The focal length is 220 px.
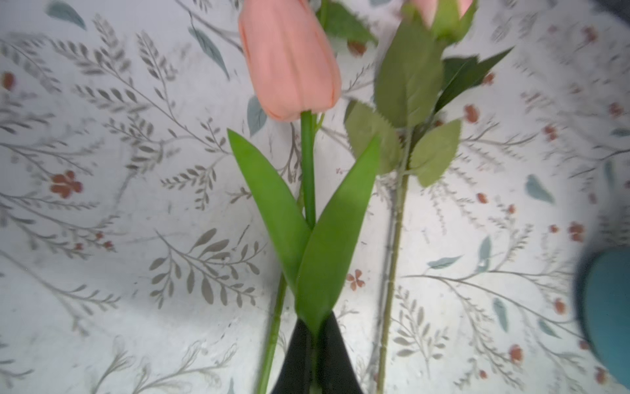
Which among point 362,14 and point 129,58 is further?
point 362,14

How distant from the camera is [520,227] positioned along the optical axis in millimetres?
173

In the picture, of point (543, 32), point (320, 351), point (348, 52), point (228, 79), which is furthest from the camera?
point (543, 32)

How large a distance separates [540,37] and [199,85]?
0.998 ft

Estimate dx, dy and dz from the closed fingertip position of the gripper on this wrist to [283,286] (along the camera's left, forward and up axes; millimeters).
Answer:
(19, 39, 1)

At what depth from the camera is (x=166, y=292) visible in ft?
0.401

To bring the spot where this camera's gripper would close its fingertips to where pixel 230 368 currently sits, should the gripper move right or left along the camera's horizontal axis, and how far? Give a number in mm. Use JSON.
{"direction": "left", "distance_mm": 46}

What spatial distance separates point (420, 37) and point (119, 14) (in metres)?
0.195

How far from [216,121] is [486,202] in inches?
8.01

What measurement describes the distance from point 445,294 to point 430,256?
2.6 centimetres

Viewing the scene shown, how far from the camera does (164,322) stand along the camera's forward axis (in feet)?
0.393

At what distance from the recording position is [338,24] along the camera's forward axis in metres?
0.163

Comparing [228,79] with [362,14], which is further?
[362,14]

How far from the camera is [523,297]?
0.539 ft

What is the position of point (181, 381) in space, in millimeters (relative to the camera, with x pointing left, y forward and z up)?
(71, 117, -92)

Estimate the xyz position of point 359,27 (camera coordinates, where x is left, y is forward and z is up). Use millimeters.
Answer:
(-33, 164, 119)

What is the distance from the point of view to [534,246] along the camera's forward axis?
0.173m

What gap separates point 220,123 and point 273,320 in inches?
4.64

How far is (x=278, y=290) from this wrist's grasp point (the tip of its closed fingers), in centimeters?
4.4

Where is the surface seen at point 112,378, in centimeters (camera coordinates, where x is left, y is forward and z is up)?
(10.4, 11.2, -8.6)

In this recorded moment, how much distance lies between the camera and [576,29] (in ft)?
0.722

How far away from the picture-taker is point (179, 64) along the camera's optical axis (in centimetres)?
14.2

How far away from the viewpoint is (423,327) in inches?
5.77

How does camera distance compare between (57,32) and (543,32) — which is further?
(543,32)

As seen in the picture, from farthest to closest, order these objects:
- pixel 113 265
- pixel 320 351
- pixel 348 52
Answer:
pixel 348 52 → pixel 113 265 → pixel 320 351

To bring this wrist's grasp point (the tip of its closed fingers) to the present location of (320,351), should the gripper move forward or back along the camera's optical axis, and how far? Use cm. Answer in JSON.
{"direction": "back", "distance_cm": 1.8}

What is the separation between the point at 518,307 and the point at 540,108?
0.161m
